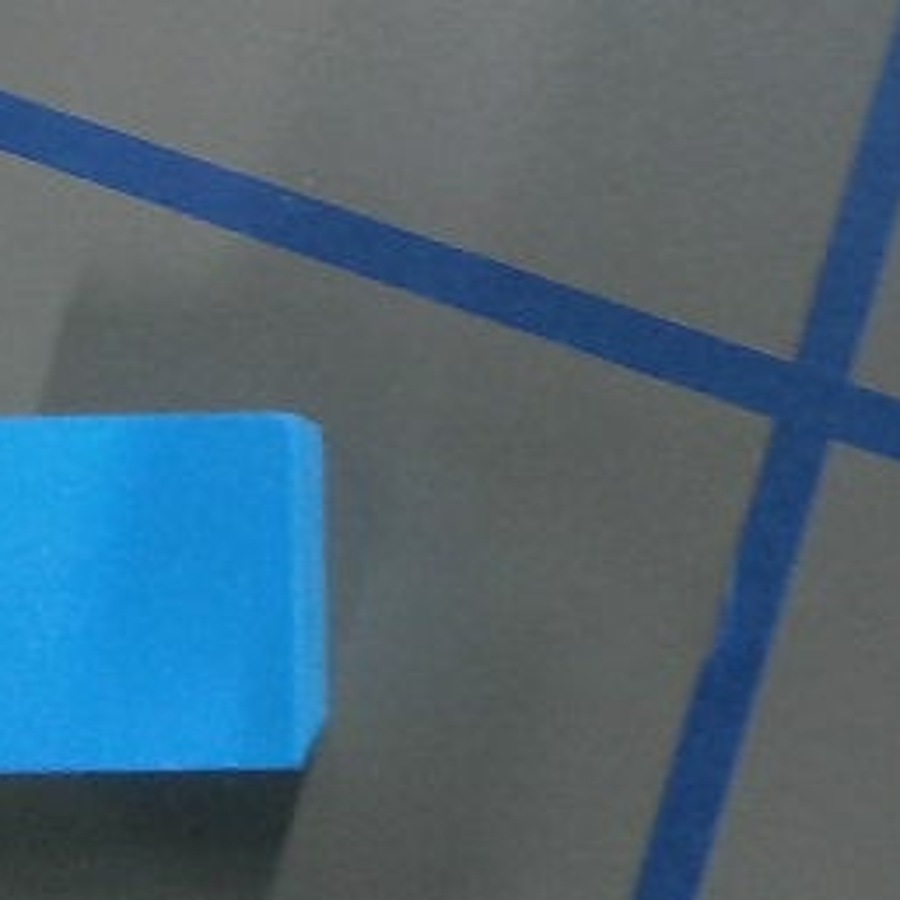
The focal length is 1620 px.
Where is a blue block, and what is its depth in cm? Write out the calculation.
Location: (134, 558)
Edge pixels: (131, 418), (131, 768)
Size in the image = 768 - 418 = 350 px
Physical size ~ 4.7 cm
Depth = focal length * physical size / size in the image = 1620 * 4.7 / 350 = 21.8 cm
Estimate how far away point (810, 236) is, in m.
0.283
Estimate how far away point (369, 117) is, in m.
0.286
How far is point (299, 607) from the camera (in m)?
0.228
